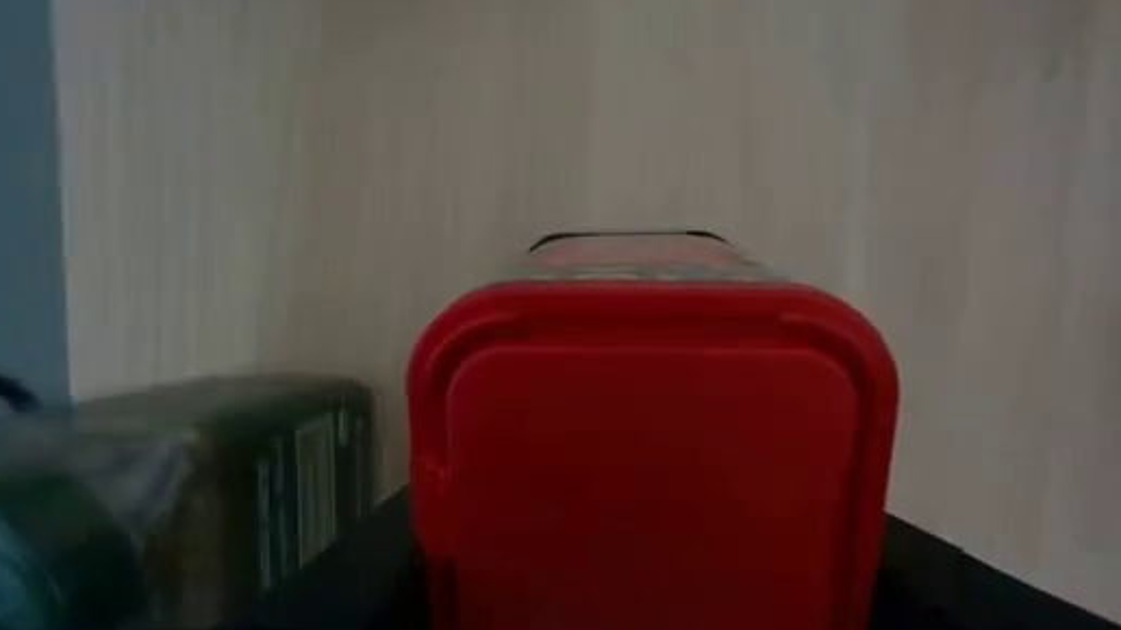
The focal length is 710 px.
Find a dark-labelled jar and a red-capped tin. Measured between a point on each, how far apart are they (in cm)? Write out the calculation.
Dark-labelled jar: pixel (196, 500), depth ≈ 9.3 cm
Red-capped tin: pixel (652, 500), depth ≈ 6.7 cm
Offset in the image plane ≈ 5.8 cm
Depth offset = 9.3 − 6.7 = 2.6 cm
Distance = √(offset in the image plane² + depth offset²) = √(5.8² + 2.6²) = 6.4 cm
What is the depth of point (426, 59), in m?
0.144
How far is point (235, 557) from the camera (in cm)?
10.0
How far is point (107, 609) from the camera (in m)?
0.075
